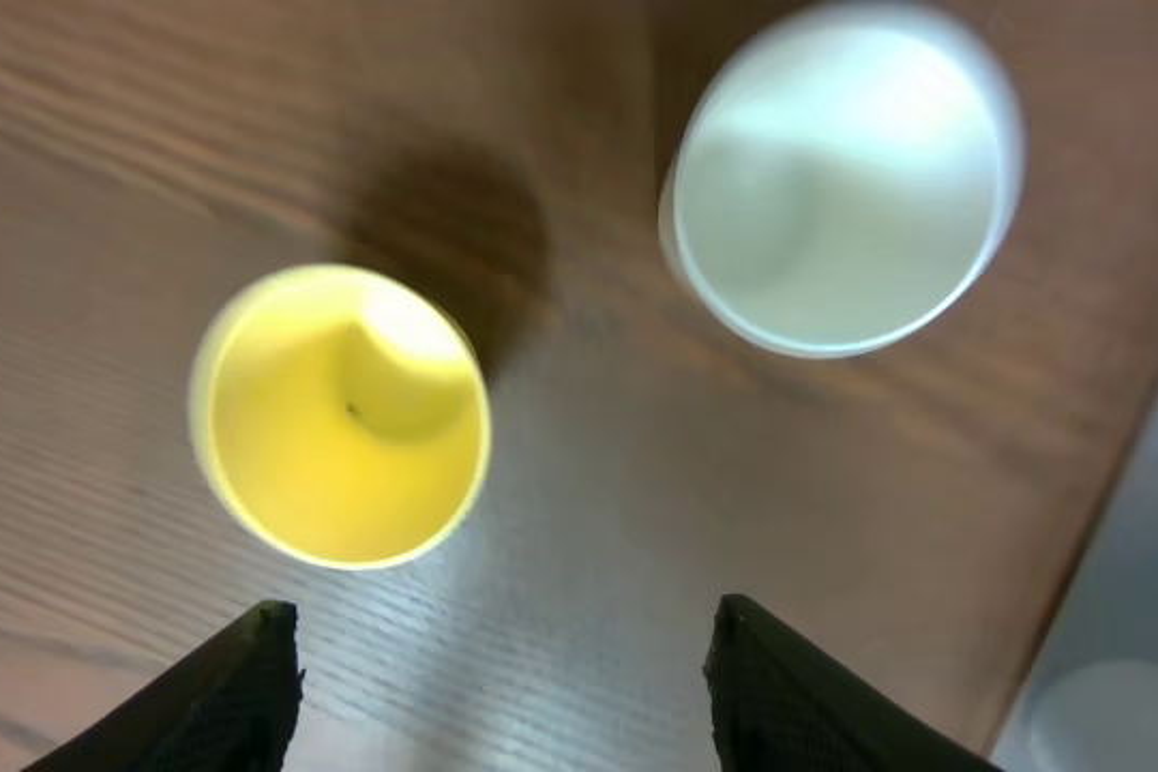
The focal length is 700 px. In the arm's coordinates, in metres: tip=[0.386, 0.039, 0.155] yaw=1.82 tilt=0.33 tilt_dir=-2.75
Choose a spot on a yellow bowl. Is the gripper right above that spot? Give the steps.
Yellow bowl: pixel (337, 404)
Where the gripper would land: (506, 423)
Gap right in the picture ≈ -0.061 m
Gap up in the picture ≈ 0.007 m
Picture right, in the arm's axes = (cos(yaw), sin(yaw)) = (cos(1.82), sin(1.82)) = (-0.247, 0.969)
Picture up, in the arm's axes = (-sin(yaw), cos(yaw)) = (-0.969, -0.247)
Move = gap right * picture right + gap up * picture up = -0.061 * (-0.247, 0.969) + 0.007 * (-0.969, -0.247) = (0.008, -0.061) m
Target = tip + move = (0.386, 0.039) + (0.008, -0.061) = (0.394, -0.022) m
Length of the move = sqrt(0.008^2 + (-0.061)^2) = 0.062 m
Lined up (within 0.02 m)? 0.062 >= 0.02, so no
